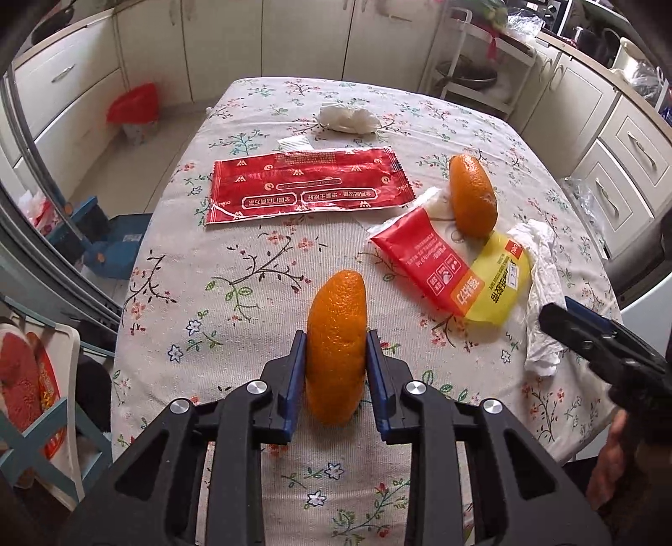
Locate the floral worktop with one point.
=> (252, 294)
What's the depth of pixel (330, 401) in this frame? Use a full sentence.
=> The z-distance from the camera to pixel (330, 401) is 10.1 cm.
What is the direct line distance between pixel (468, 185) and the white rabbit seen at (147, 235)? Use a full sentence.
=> I can't answer that: there isn't a white rabbit in the photo.
